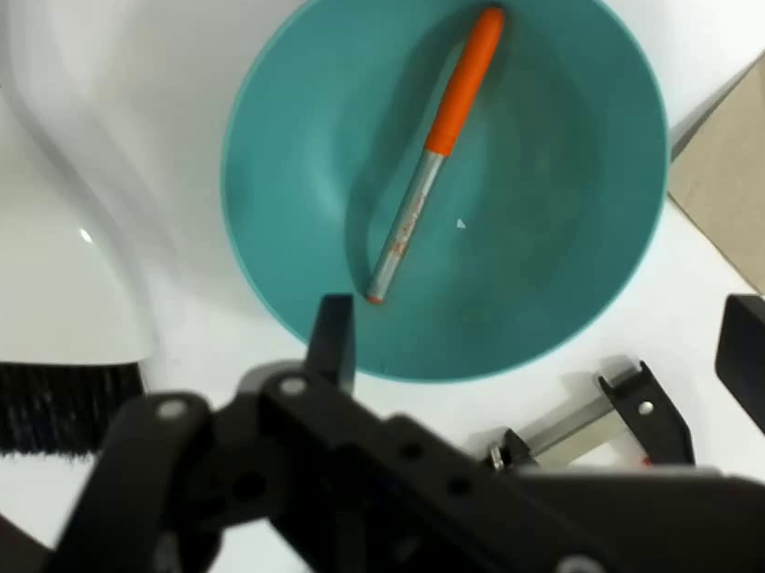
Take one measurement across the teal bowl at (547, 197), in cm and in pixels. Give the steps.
Real size ≈ 17.0 cm
Opposite edges: (223, 164), (666, 164)
Size in pixels = 666 - 223 = 443 px
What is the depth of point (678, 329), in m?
0.38
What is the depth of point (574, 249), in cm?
31.0
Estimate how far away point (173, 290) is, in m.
0.33
